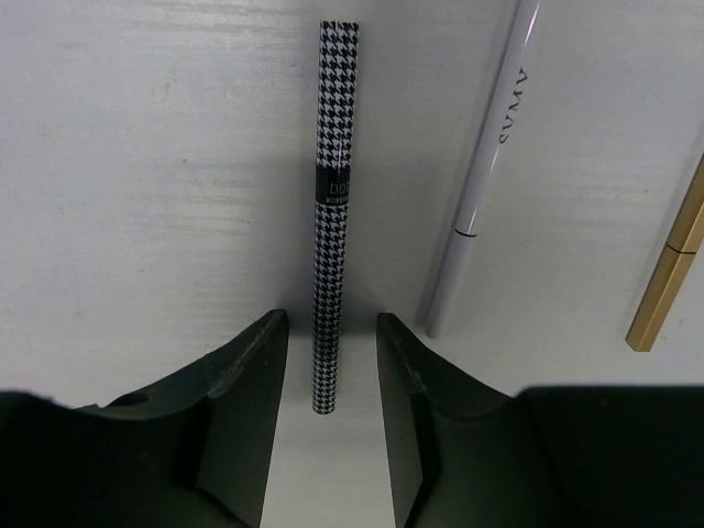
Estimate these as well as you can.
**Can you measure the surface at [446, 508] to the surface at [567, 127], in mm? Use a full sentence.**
As the crow flies, the surface at [446, 508] to the surface at [567, 127] is 103 millimeters.

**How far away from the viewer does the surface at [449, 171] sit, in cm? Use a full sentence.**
The camera sees the surface at [449, 171] at a depth of 12.3 centimeters.

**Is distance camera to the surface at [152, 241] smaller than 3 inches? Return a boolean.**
false

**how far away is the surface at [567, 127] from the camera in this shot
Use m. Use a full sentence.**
The surface at [567, 127] lies at roughly 0.117 meters from the camera.

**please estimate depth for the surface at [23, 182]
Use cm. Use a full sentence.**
The distance between the lens and the surface at [23, 182] is 12.3 centimeters.

